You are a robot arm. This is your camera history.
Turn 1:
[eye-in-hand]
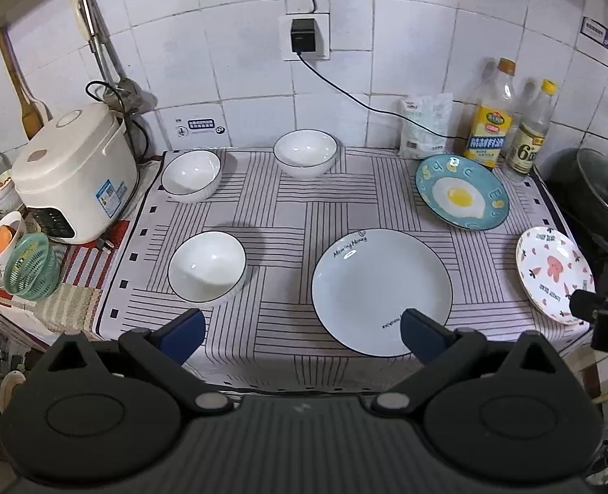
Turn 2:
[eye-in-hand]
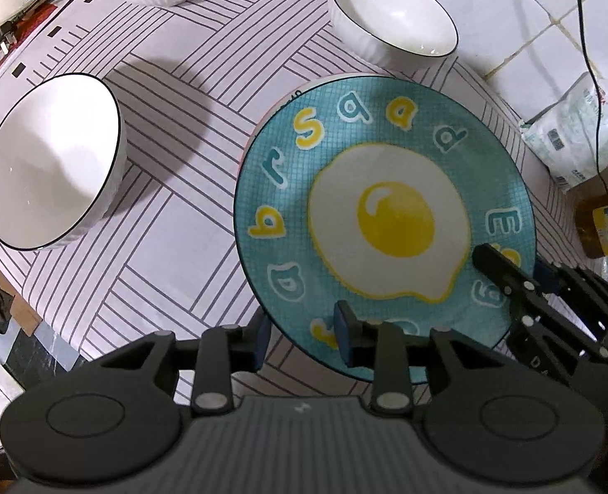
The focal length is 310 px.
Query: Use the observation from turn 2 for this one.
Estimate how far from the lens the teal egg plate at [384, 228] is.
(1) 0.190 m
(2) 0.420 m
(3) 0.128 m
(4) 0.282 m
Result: 1
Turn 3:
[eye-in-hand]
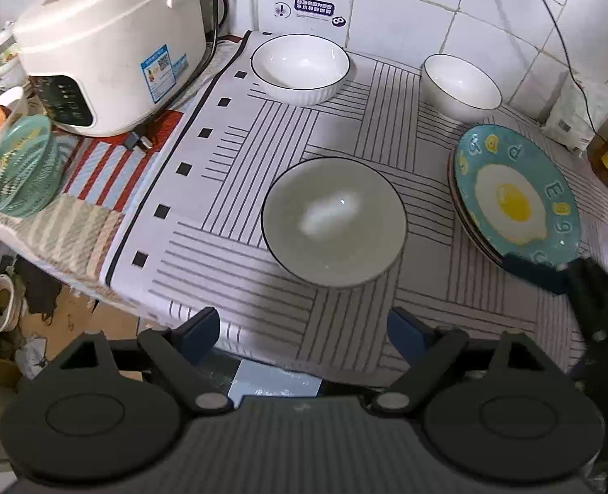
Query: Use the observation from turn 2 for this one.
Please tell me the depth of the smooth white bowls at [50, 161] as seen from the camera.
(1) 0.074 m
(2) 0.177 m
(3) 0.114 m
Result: 2
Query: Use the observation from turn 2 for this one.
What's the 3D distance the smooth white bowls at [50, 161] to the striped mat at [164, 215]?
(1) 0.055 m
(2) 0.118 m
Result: 2
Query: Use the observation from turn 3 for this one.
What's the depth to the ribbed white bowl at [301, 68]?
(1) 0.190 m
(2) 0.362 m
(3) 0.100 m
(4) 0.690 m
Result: 2
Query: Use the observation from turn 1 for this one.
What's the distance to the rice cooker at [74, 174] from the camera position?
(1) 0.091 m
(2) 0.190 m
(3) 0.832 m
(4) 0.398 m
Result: 4
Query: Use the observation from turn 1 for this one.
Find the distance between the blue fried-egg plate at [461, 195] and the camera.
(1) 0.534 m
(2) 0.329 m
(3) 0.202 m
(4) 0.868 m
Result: 1
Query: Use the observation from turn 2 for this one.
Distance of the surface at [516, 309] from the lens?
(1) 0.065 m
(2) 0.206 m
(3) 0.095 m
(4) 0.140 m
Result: 4
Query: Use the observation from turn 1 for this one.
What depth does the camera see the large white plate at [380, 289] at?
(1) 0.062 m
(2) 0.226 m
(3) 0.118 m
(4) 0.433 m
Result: 4
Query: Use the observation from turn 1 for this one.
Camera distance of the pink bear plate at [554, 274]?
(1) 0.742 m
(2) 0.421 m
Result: 2
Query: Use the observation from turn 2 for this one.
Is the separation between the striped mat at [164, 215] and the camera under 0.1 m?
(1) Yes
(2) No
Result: 2
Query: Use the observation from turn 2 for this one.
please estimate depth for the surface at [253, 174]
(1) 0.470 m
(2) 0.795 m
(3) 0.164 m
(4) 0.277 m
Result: 3
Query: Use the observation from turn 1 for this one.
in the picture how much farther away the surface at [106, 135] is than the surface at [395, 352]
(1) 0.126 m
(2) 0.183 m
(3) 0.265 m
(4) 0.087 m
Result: 4
